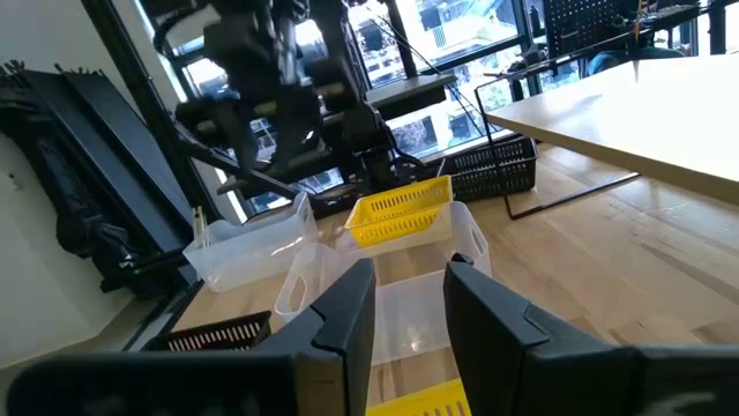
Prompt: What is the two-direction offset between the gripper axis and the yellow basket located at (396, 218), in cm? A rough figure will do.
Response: right by 2, down by 13

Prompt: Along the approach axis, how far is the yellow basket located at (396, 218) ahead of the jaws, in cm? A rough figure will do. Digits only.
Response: 37

